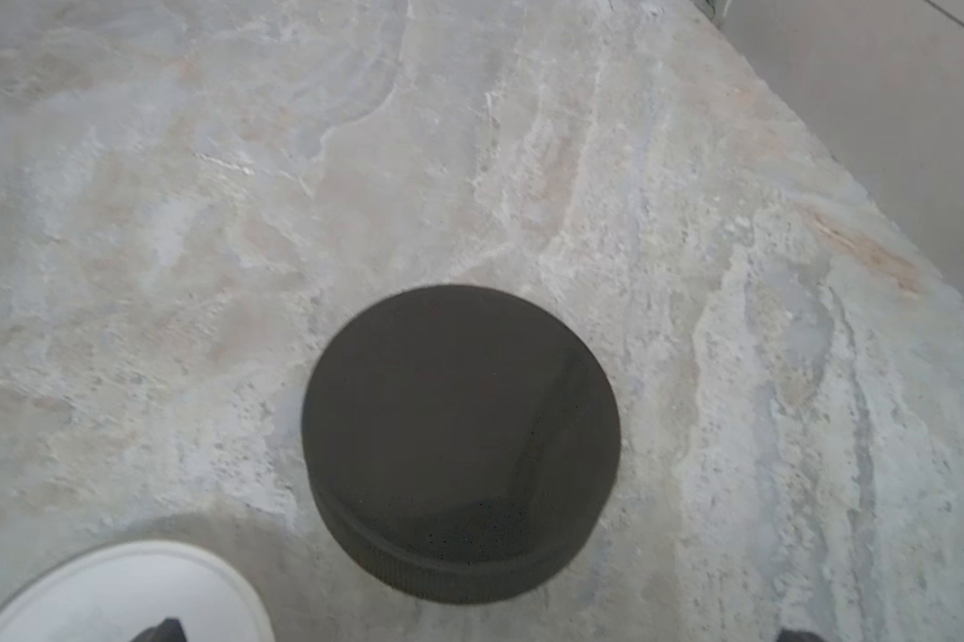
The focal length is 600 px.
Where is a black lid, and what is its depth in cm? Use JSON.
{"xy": [461, 417], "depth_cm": 16.3}
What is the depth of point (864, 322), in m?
0.221
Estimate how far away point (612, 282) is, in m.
0.222
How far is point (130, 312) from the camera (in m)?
0.195
